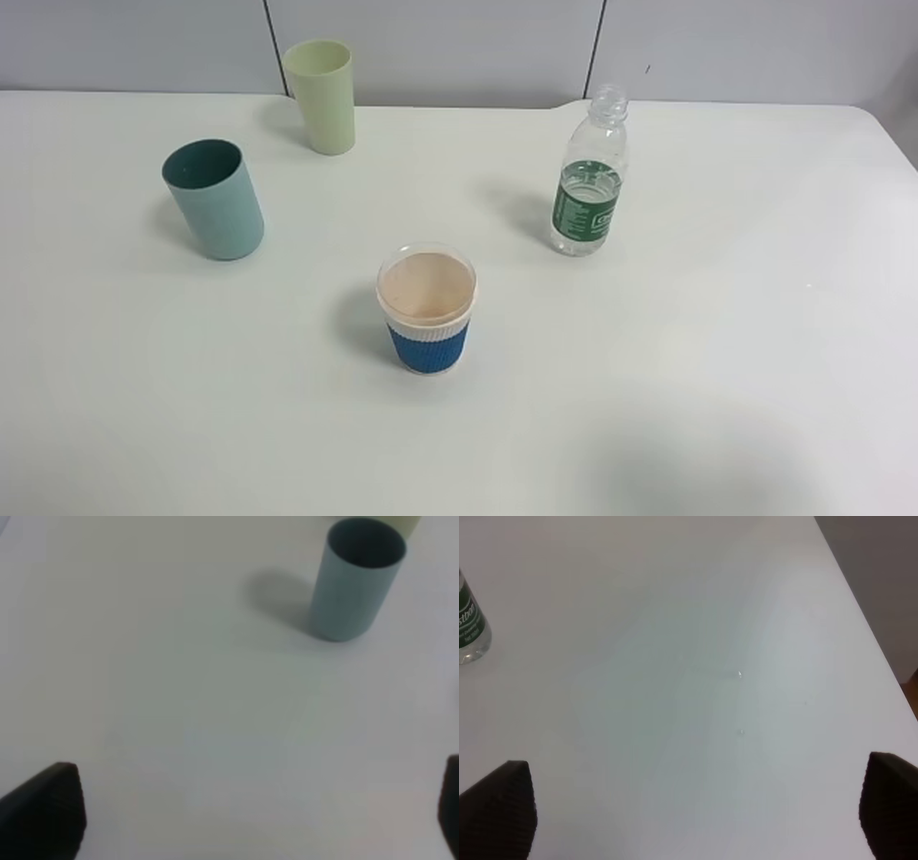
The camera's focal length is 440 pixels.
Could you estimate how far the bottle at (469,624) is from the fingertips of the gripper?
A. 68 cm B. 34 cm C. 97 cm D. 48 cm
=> B. 34 cm
